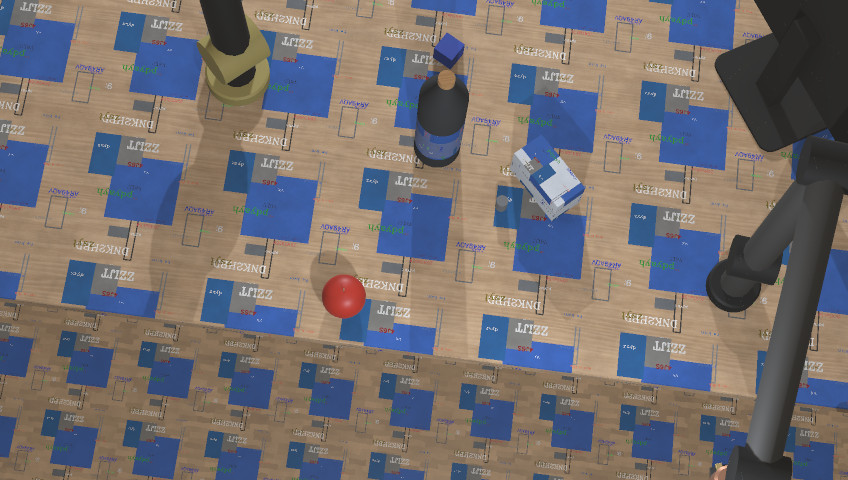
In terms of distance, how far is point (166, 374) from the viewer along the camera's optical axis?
3569 mm

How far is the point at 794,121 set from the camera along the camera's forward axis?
2946 millimetres

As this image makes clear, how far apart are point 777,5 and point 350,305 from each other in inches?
37.51

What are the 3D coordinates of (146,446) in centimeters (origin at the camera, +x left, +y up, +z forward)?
(63.5, -47.3, 351.4)

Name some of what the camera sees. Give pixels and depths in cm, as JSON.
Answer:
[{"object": "cube", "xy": [448, 51], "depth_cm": 292.3}, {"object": "box", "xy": [547, 177], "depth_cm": 281.0}]

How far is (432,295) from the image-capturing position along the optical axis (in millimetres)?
2813

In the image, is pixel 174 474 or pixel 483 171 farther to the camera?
pixel 174 474

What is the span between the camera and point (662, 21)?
3.01 metres

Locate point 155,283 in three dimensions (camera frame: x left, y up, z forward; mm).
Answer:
(489, -79, 2796)

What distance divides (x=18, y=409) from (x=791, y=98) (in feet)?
6.10

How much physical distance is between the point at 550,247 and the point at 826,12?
64.7cm

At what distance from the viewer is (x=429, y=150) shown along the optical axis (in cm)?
281.9

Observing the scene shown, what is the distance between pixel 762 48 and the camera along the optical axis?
299.1 centimetres

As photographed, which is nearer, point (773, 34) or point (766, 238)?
point (766, 238)

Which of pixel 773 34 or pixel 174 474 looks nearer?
pixel 773 34

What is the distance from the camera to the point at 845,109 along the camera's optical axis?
2.72 meters

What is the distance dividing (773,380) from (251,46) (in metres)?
1.13

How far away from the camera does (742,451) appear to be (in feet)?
7.35
